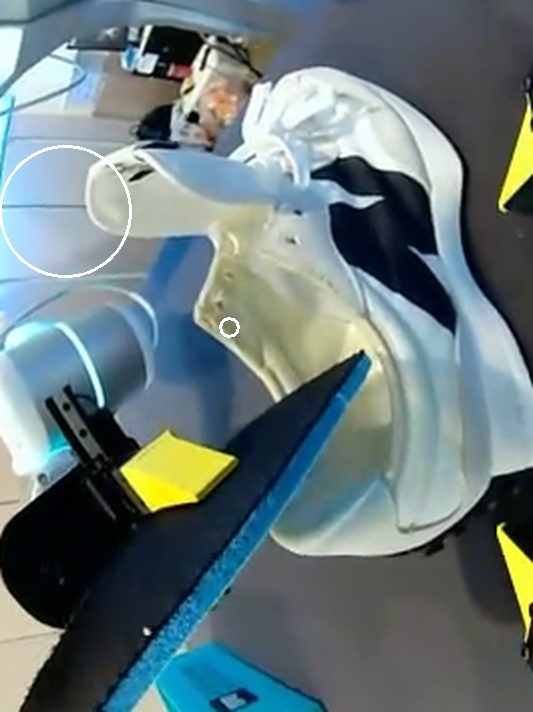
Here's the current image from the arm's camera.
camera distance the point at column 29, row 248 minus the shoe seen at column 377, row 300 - 1.91 m.
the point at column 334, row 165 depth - 0.19 m.
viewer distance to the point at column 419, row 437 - 0.14 m.
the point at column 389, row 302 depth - 0.15 m.
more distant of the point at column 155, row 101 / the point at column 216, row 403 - The point at column 155, row 101.
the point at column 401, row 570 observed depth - 0.25 m.
